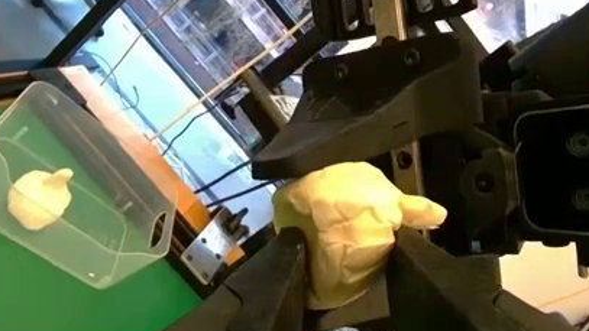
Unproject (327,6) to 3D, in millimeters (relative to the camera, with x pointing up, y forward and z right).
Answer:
(66, 194, 14)

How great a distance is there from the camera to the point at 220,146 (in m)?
2.854

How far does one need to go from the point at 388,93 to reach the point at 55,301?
1.346 feet

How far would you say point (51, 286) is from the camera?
0.442 meters

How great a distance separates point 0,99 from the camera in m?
0.535

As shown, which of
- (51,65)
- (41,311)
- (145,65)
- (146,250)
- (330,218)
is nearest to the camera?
(330,218)

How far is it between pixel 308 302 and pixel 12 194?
40.1cm

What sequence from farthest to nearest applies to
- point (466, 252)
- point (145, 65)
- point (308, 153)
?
1. point (145, 65)
2. point (466, 252)
3. point (308, 153)

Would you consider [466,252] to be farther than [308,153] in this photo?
Yes

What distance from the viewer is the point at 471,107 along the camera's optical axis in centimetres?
15.9

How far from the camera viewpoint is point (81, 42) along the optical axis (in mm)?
2087

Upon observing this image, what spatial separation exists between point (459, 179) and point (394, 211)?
8.0 cm

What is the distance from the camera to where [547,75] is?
8.52 inches

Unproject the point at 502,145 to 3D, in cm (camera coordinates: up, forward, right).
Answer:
(0.8, 17.9, 7.9)

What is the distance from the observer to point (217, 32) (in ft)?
9.683

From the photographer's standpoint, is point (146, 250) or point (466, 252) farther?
point (146, 250)

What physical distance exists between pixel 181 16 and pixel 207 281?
8.693 ft

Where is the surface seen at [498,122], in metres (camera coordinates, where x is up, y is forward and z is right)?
(0.017, 0.186, 0.081)

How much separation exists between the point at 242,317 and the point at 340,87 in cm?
12.4

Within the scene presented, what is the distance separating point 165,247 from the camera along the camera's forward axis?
1.579 feet

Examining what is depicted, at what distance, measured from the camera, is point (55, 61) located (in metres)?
2.083

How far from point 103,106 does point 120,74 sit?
1982 millimetres

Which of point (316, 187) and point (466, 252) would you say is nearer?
point (316, 187)
